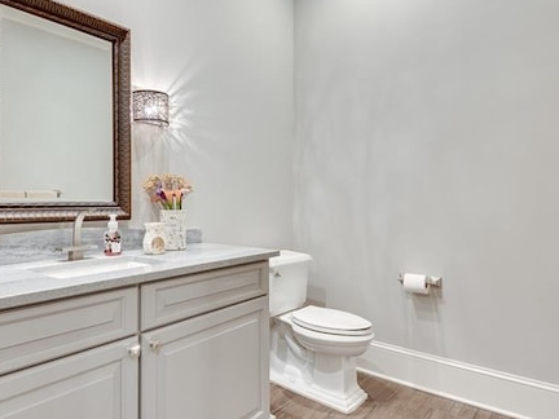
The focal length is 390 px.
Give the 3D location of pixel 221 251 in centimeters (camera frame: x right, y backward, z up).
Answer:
(-27, -180, -19)

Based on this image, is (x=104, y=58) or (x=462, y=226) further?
(x=462, y=226)

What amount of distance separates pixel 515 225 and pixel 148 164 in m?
1.97

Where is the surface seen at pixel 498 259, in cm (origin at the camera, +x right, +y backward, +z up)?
(117, -229, -27)

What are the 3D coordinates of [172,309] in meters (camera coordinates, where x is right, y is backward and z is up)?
(-0.39, -1.37, -0.36)

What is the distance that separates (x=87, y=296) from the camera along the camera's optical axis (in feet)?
3.62

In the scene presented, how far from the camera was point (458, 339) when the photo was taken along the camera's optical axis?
241 centimetres

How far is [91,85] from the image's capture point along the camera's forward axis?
5.73ft

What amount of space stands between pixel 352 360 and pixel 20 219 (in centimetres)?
184

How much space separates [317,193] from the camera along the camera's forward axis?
292 centimetres

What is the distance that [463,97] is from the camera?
2360 mm

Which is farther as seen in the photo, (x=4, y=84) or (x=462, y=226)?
(x=462, y=226)

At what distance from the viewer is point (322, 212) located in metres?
2.90

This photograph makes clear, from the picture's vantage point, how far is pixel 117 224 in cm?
176

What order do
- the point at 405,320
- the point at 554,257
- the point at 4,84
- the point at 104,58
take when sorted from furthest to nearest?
the point at 405,320 → the point at 554,257 → the point at 104,58 → the point at 4,84

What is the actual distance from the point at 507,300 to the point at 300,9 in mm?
2380

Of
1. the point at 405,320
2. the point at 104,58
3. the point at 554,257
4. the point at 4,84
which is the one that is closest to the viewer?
the point at 4,84

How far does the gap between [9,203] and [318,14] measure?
243 centimetres

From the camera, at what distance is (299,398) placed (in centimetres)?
228

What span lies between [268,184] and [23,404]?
80.6 inches

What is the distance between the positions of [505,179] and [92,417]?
7.31 ft

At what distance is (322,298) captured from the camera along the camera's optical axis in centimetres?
290
